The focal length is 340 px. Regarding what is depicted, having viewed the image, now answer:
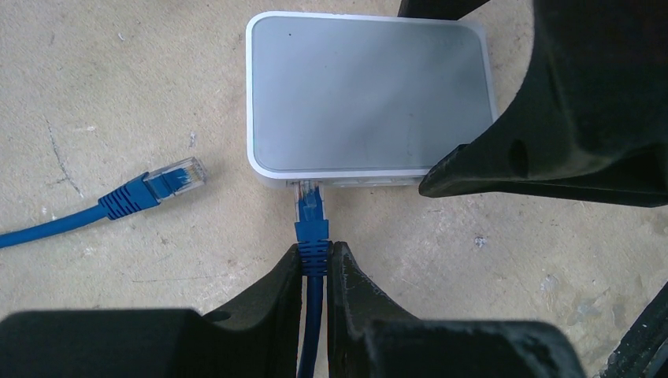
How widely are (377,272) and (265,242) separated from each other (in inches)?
2.25

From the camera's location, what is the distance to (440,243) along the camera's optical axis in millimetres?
173

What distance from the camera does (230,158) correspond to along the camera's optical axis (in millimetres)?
163

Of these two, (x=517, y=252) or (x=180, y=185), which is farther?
(x=517, y=252)

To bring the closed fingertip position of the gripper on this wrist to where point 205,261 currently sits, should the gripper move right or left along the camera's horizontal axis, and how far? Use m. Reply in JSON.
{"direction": "left", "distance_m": 0.056}

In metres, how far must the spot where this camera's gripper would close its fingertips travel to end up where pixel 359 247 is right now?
0.027

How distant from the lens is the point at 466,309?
17.4cm

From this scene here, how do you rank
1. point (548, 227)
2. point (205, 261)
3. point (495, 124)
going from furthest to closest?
point (548, 227)
point (205, 261)
point (495, 124)

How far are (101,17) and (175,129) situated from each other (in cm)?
6.3

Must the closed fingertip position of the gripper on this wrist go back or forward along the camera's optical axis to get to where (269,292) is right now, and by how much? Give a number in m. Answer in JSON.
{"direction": "back", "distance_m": 0.057}

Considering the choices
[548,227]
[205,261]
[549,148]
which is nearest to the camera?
[549,148]

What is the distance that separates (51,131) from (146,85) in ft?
0.155

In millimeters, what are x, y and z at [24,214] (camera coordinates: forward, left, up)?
(151, 143, -10)

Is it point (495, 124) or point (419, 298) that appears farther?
point (419, 298)

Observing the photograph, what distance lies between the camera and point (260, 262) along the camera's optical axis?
0.534 ft

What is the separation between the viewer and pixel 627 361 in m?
0.185

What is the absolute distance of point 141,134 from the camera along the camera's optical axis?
15.8 cm

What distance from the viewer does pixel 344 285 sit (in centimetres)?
9.9

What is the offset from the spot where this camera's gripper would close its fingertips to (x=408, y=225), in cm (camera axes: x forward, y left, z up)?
(2.3, -4.3, 0.7)

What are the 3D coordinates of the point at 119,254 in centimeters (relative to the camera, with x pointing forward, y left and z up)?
(15.6, 10.2, -2.9)

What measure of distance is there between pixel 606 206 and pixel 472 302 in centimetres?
9.4

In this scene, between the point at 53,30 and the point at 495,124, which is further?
the point at 53,30

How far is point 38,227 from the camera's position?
0.144 metres

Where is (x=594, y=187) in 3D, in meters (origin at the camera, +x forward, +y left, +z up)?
(0.091, -0.070, 0.001)

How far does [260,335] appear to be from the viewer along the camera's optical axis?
0.177 ft

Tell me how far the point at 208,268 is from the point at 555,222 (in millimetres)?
181

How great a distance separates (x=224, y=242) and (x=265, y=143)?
0.061 m
